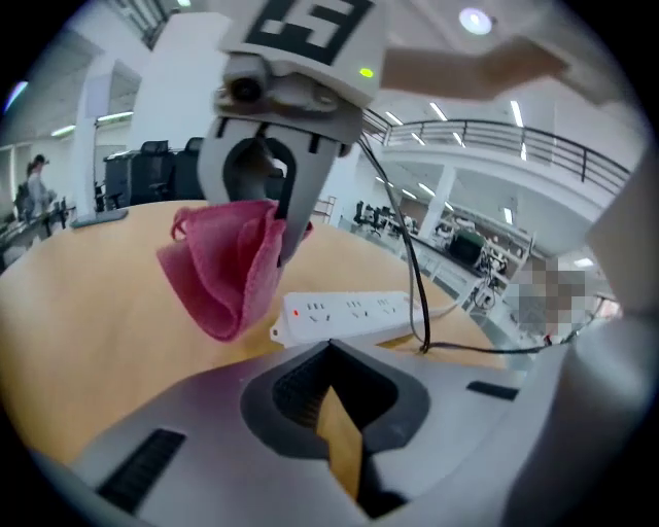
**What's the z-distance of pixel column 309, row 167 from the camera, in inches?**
4.6 in

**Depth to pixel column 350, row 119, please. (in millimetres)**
105 mm

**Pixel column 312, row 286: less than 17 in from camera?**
Yes

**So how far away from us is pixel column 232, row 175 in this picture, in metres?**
0.114 m

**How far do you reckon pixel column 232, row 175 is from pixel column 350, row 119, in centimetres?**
11.3 cm

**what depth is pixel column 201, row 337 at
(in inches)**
6.0 in

